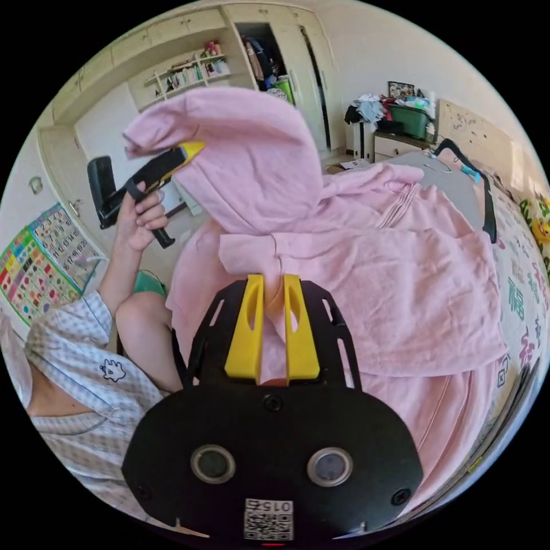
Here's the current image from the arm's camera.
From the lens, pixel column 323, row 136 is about 167 cm away.
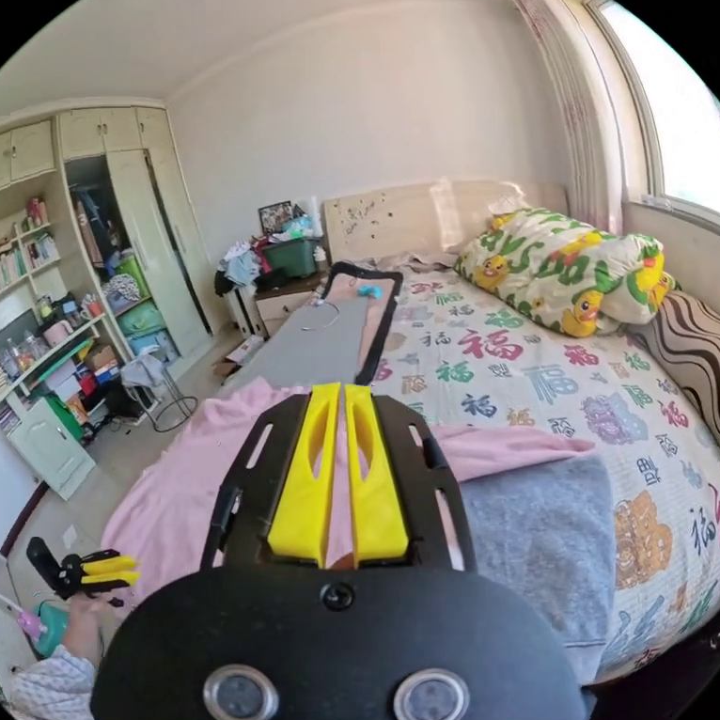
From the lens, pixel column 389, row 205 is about 198 cm away.
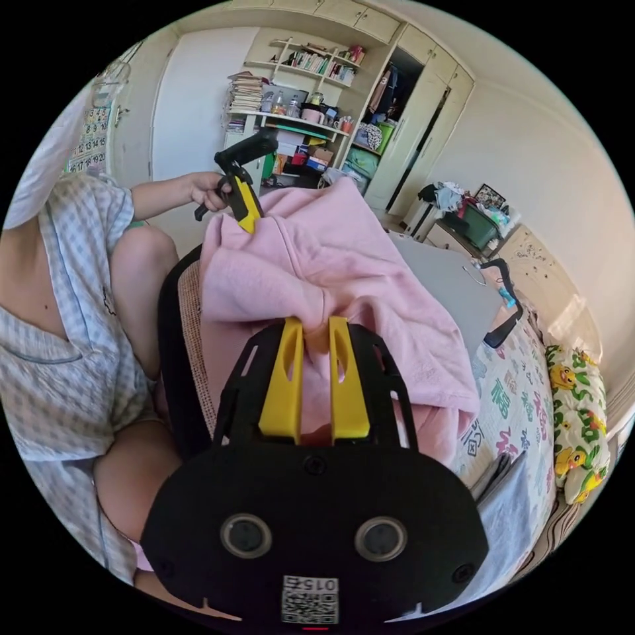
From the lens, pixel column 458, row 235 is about 140 cm away.
